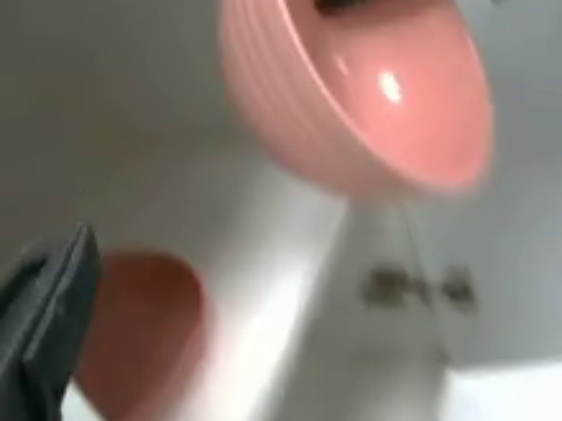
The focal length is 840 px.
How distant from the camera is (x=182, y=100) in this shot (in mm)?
669

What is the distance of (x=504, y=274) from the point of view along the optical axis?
69.1 centimetres

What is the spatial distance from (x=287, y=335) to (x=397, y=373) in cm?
29.8

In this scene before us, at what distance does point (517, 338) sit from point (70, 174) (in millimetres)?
413

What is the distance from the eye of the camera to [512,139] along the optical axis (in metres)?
0.61

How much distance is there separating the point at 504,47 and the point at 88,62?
0.31m

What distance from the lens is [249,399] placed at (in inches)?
19.73

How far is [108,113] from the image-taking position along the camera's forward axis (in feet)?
2.29

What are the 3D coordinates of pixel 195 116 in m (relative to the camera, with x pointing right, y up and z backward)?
(-0.064, 0.071, -0.676)

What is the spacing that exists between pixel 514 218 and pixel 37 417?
0.59m

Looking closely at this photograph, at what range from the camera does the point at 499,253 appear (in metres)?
0.68

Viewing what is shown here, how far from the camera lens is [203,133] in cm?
68.5

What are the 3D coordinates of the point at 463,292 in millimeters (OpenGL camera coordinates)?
(160, -72, -720)

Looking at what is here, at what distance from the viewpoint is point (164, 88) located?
667mm

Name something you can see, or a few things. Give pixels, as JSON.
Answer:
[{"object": "red plate", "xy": [146, 327]}, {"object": "pink bowl", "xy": [364, 59]}]
